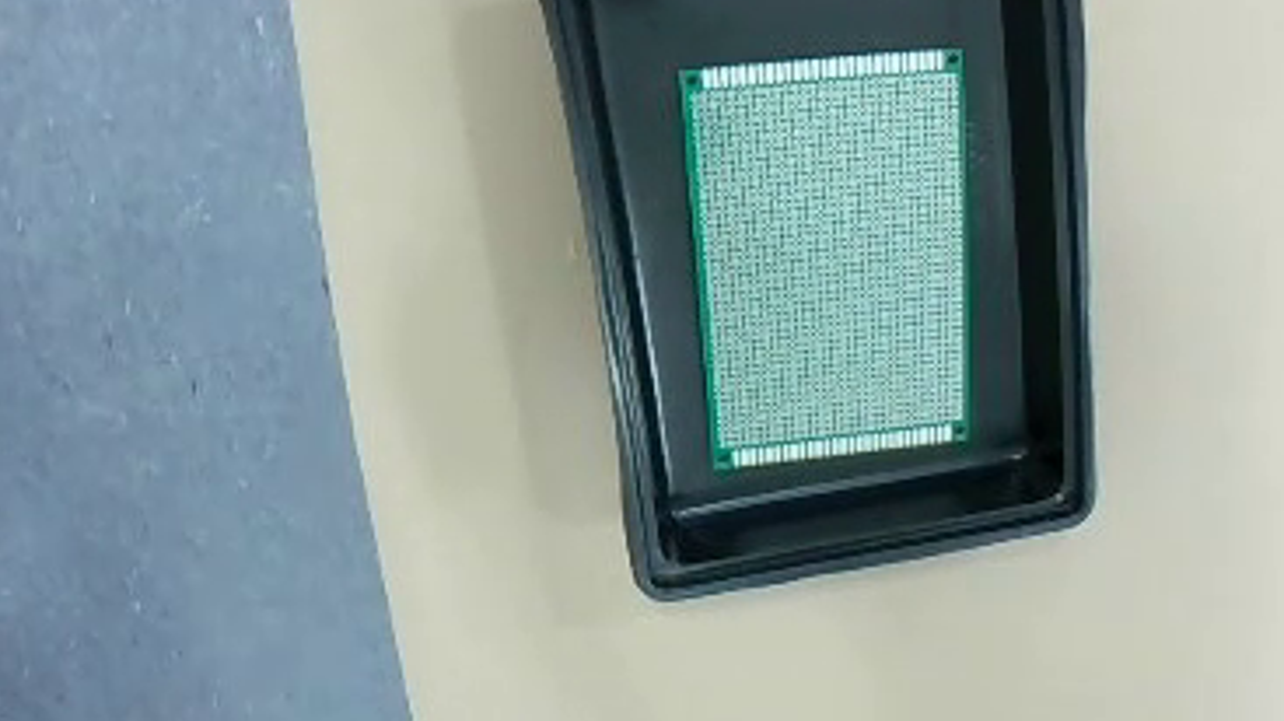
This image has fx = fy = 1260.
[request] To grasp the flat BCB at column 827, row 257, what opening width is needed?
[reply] 3.1 inches.
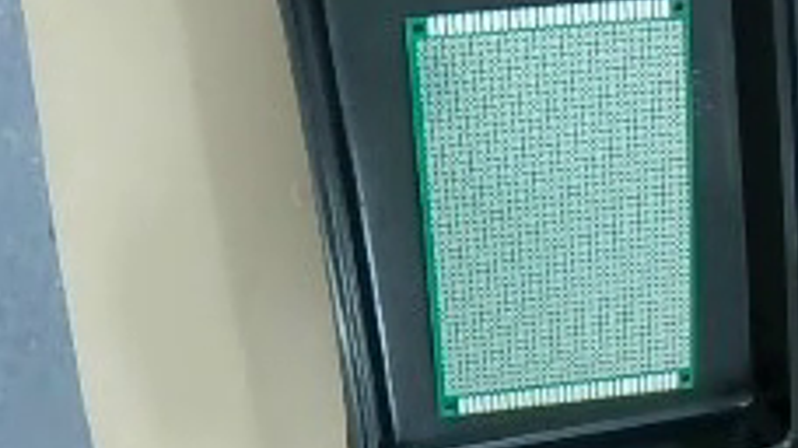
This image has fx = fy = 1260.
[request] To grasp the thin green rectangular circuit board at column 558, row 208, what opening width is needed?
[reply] 3.1 inches.
